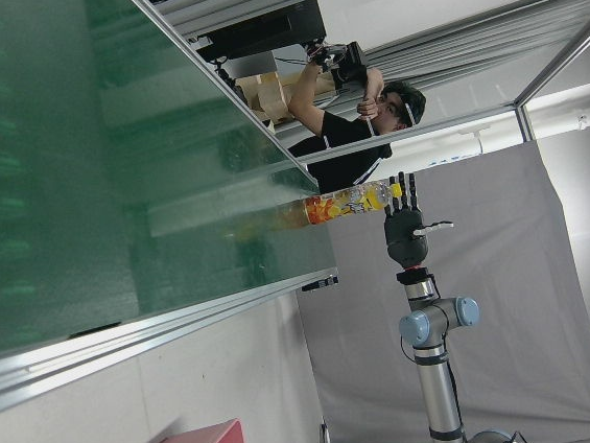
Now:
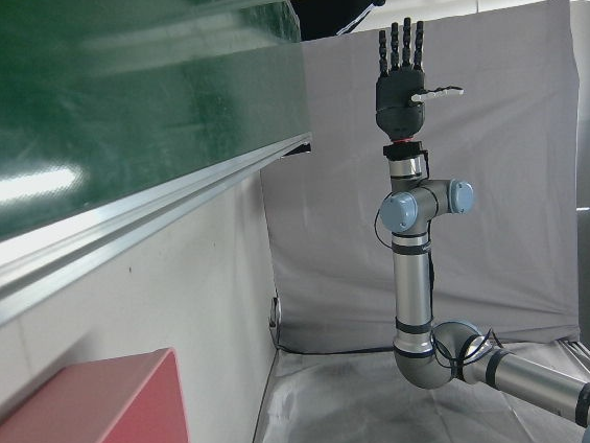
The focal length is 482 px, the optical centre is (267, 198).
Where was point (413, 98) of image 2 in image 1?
[414, 233]
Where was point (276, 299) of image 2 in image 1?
[323, 426]
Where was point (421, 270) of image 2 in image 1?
[443, 378]
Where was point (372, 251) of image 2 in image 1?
[407, 372]
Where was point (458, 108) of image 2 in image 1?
[462, 236]
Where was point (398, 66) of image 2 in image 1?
[399, 209]
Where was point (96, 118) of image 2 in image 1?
[214, 264]
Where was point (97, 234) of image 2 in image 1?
[218, 308]
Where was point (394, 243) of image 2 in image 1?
[416, 356]
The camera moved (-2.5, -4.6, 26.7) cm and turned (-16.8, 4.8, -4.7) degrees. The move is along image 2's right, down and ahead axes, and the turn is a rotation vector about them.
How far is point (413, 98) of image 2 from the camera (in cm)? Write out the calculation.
Match in image 1: (414, 233)
Lens distortion: small
With the camera's turn undone = (414, 233) rotated by (16.8, -4.8, 4.7) degrees = (375, 101)
Parallax in x = 375 - 413 = -38 px
Pixels from centre = 375 - 267 = 108 px
Depth = (focal length · move right - pixels from centre · move ahead) / parallax = (482 · (-2.5) - 108 · 26.7) / (-38) = (-1205 - 2883.6) / (-38) = -4088.6 / (-38) = 107.6 cm
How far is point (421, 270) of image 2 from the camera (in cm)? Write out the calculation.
Match in image 1: (443, 378)
Lens distortion: small
With the camera's turn undone = (443, 378) rotated by (16.8, -4.8, 4.7) degrees = (380, 237)
Parallax in x = 380 - 421 = -41 px
Pixels from centre = 380 - 267 = 113 px
Depth = (focal length · move right - pixels from centre · move ahead) / parallax = (482 · (-2.5) - 113 · 26.7) / (-41) = (-1205 - 3017.1) / (-41) = -4222.1 / (-41) = 103.0 cm
